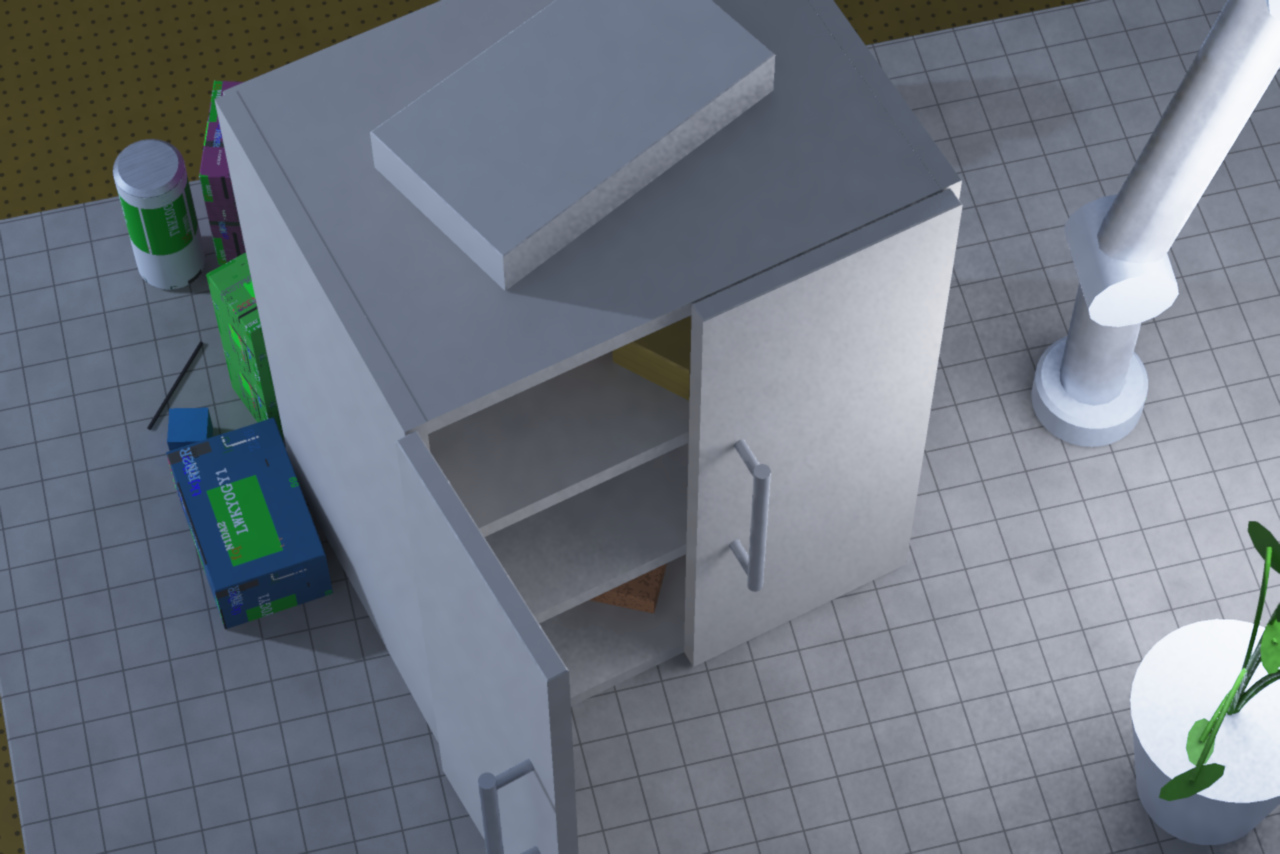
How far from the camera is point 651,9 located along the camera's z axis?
6.120ft

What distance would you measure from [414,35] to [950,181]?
348mm

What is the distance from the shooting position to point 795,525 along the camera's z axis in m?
2.090

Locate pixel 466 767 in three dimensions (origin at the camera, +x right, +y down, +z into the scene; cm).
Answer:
(-11.7, 23.0, 205.8)

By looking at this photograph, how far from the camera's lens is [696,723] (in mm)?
2179

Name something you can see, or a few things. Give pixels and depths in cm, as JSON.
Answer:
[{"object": "can", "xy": [160, 213], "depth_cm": 227.3}]

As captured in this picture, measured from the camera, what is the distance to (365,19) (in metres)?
3.649

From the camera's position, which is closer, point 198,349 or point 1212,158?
point 1212,158

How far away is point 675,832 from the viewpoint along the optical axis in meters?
2.137

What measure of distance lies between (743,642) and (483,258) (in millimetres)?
509

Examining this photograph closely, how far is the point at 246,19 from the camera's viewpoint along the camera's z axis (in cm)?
364.9

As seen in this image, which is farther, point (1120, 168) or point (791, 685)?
point (1120, 168)

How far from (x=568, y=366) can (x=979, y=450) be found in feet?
1.920

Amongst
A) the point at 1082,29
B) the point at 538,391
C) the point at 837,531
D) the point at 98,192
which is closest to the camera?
the point at 538,391

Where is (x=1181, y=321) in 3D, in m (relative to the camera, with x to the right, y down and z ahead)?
(0.418, -0.081, 2.350)

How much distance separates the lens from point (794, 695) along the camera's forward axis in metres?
2.190

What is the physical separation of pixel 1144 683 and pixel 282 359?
0.626 metres

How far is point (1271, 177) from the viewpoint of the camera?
2418 millimetres
